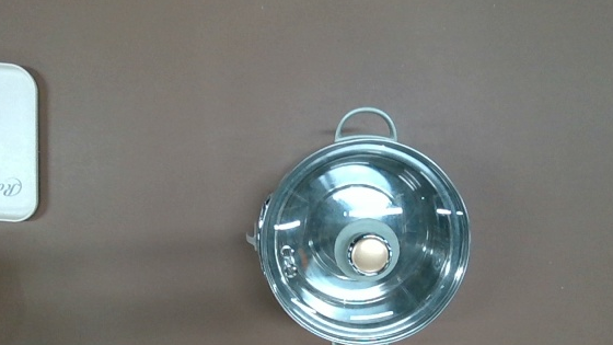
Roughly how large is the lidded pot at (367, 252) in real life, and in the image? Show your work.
True span ≈ 24.4 cm
Opposite edges: (290, 316), (438, 168)
Span in pixels = √((438 − 290)² + (316 − 168)²) = 209 px
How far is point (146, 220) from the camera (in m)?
0.620
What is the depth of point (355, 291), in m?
0.562
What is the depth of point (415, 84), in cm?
58.6
